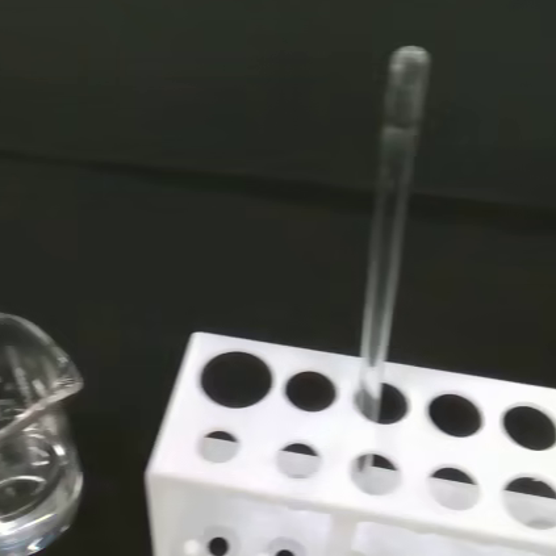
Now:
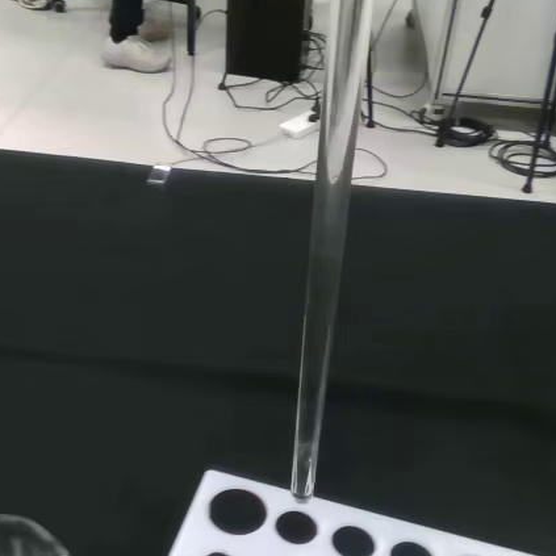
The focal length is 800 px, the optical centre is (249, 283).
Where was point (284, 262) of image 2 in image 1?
[328, 60]
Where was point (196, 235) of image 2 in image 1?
[228, 31]
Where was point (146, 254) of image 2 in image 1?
[171, 51]
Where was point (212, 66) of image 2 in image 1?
out of view
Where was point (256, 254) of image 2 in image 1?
[296, 52]
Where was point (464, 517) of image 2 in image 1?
[522, 336]
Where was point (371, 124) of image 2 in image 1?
out of view
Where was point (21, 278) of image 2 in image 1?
[31, 75]
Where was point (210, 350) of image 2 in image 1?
[241, 156]
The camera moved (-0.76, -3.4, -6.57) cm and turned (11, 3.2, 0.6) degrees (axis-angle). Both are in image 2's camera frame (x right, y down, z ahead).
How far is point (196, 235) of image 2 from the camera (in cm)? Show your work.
In image 1: (228, 31)
Lens distortion: small
Without the rotation = (228, 31) rotated by (-11, -3.2, -0.6) degrees = (183, 192)
Shift in y = 192 - 235 = -43 px
Pixels from centre = 192 - 283 = -91 px
Depth = (focal length * move down - pixels from centre * move ahead) / shift = (800 * (-3.4) - (-91) * (-6.57)) / (-43) = (-2720 - 597.87) / (-43) = -3317.87 / (-43) = 77.2 cm
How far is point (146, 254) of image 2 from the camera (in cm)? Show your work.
In image 1: (171, 51)
Lens distortion: small
Without the rotation = (171, 51) rotated by (-11, -3.2, -0.6) degrees = (128, 211)
Shift in y = 211 - 254 = -43 px
Pixels from centre = 211 - 283 = -72 px
Depth = (focal length * move down - pixels from centre * move ahead) / shift = (800 * (-3.4) - (-72) * (-6.57)) / (-43) = (-2720 - 473.04) / (-43) = -3193.04 / (-43) = 74.3 cm
